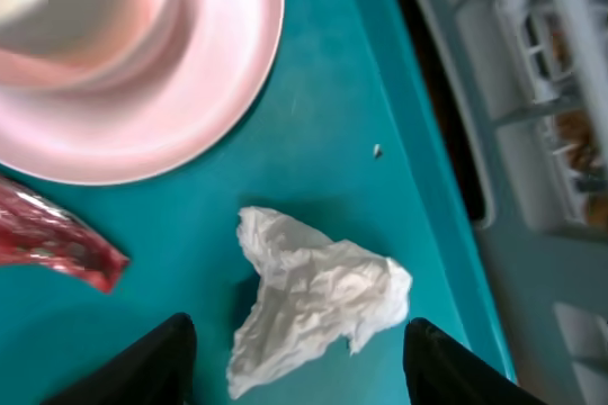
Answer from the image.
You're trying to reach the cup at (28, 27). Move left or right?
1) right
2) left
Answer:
2
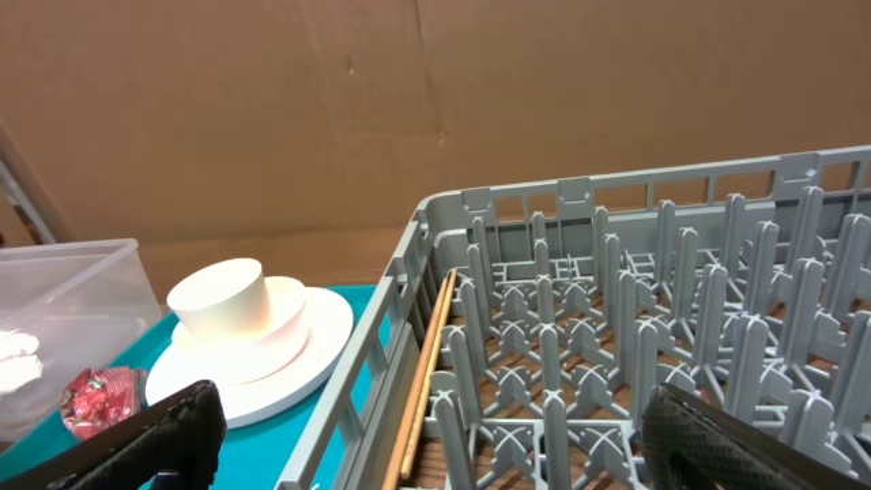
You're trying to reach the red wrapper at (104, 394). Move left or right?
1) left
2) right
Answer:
1
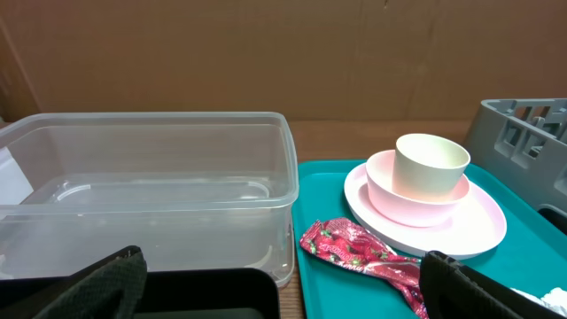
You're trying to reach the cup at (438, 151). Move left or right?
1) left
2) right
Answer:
2
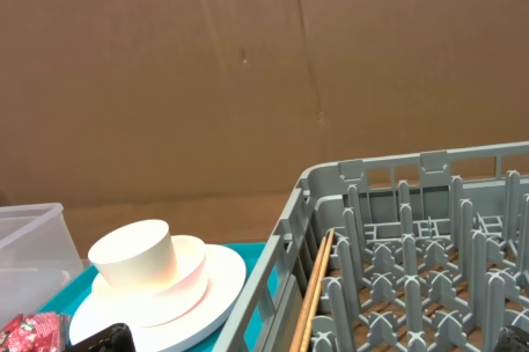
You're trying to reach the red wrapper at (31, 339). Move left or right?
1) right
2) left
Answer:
2
